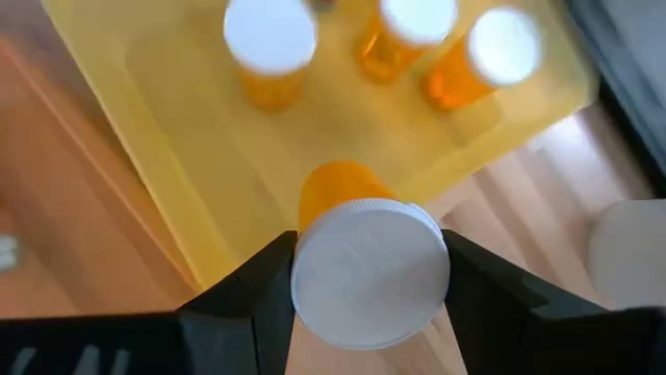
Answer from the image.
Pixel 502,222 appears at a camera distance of 26 cm.
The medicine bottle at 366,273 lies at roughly 9 cm from the camera.
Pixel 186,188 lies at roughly 21 cm from the camera.
